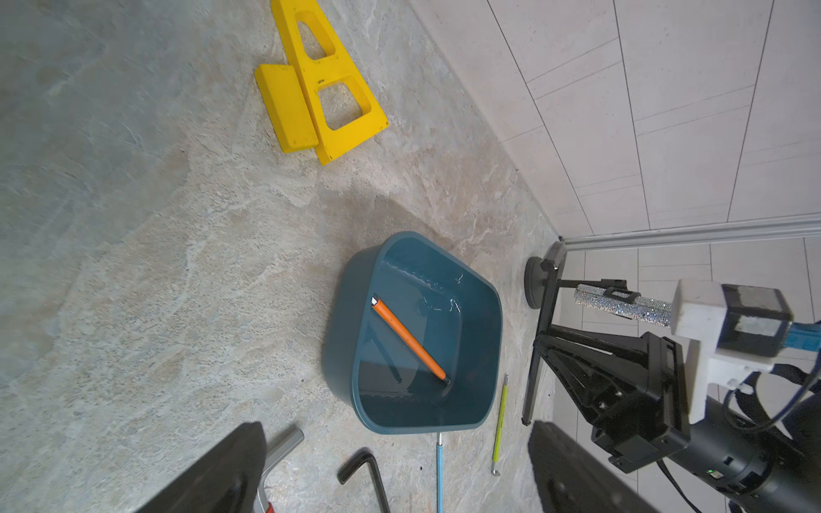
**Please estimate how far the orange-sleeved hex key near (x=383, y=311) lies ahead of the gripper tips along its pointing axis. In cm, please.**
18.8

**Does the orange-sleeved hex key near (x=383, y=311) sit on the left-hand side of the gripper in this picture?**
yes

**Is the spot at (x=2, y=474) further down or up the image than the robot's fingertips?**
down

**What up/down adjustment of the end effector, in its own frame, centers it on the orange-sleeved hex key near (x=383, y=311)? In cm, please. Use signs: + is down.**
8.5

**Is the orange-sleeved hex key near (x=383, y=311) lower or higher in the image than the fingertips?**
higher

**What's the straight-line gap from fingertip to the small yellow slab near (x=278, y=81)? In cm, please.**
24.9

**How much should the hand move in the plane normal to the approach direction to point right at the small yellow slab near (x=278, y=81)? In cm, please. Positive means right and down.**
[-9.5, -11.0]

